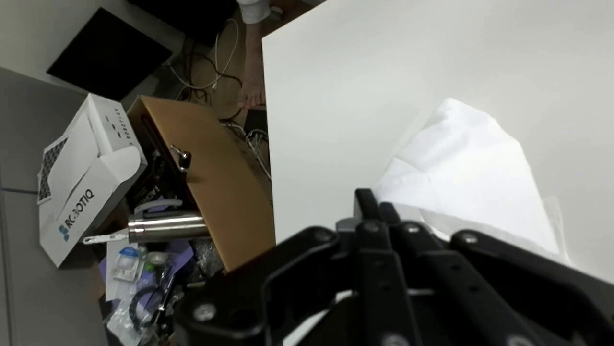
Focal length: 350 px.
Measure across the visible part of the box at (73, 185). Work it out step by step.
True size ≈ 46.7 cm
Opposite edges: (40, 228), (127, 118)
Apparent size = sqrt((127 - 40)^2 + (228 - 118)^2) = 140 px
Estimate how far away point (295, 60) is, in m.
0.500
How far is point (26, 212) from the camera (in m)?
1.205
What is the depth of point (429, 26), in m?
0.390
